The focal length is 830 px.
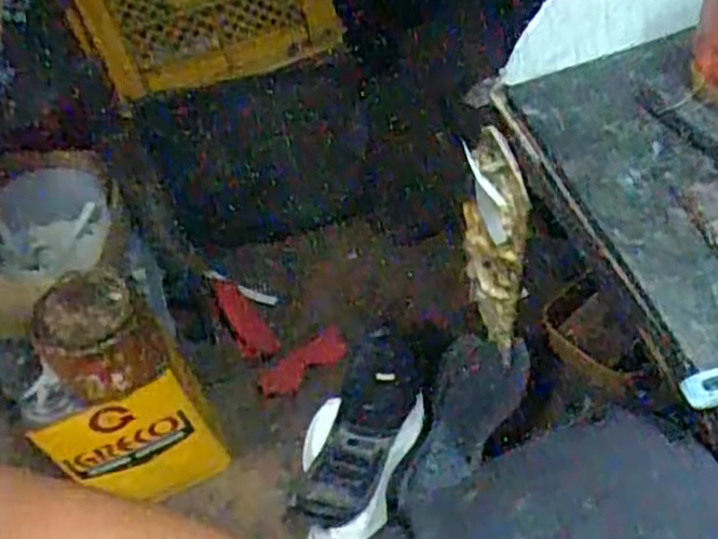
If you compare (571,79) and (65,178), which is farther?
(65,178)

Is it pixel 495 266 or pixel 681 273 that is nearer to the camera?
pixel 681 273

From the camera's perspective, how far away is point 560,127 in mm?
506

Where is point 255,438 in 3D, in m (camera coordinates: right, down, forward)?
(-0.126, 0.210, 1.067)

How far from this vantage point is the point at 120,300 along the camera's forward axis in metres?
0.879

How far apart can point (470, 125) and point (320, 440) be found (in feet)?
1.840

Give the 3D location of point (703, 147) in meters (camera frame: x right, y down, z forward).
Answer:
(0.201, -0.071, 0.465)

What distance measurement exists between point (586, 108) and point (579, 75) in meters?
0.041

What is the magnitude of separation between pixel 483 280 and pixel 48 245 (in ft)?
2.181

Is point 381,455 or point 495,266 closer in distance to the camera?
point 495,266

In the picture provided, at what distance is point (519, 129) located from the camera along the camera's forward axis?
0.525 meters

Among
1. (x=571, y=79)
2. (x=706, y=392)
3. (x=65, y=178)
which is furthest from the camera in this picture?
(x=65, y=178)

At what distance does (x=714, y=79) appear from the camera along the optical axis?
1.516 feet

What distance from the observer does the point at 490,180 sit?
586 millimetres

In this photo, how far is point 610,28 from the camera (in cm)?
54.5

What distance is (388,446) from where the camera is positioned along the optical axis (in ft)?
3.396

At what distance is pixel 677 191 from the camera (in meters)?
0.449

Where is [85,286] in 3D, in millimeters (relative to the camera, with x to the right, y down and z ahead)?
(-275, 17, 891)

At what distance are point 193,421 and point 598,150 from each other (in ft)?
2.244

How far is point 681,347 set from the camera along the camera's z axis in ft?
1.307

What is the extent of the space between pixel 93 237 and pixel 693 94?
2.640 ft

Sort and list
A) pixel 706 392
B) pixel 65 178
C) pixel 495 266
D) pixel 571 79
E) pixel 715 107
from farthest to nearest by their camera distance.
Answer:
pixel 65 178, pixel 495 266, pixel 571 79, pixel 715 107, pixel 706 392

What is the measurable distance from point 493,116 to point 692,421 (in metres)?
0.268
